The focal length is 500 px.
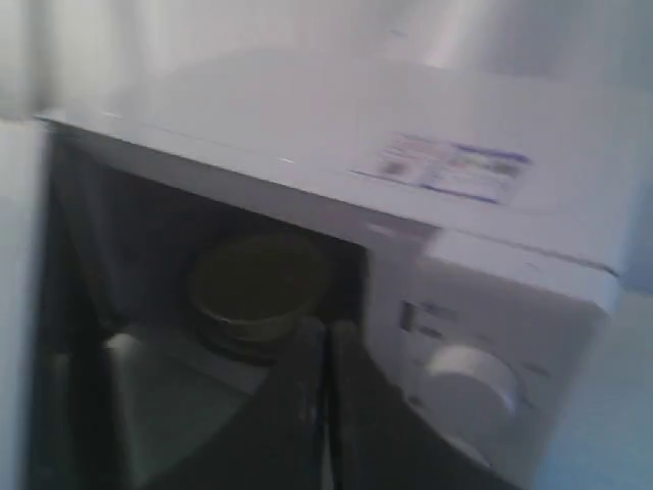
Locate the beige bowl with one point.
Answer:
(260,281)

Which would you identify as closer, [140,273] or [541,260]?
[541,260]

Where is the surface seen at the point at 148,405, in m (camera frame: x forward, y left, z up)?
(0.456, 0.159, -0.163)

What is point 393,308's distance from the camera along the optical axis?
257 mm

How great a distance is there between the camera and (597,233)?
0.765 ft

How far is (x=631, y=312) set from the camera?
0.536m

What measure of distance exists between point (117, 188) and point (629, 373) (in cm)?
47.9

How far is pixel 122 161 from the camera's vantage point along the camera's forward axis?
349 mm

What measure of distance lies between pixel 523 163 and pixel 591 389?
0.278 metres

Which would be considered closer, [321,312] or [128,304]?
[321,312]

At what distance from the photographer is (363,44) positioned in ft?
1.821

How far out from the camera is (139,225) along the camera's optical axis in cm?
41.7

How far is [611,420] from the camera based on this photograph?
1.412ft

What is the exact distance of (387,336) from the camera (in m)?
0.267

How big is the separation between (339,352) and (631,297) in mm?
568

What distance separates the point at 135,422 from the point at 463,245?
350 mm

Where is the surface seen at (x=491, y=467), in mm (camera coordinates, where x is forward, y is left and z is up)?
(273, -89, -131)

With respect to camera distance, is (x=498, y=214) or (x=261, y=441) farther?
(x=498, y=214)
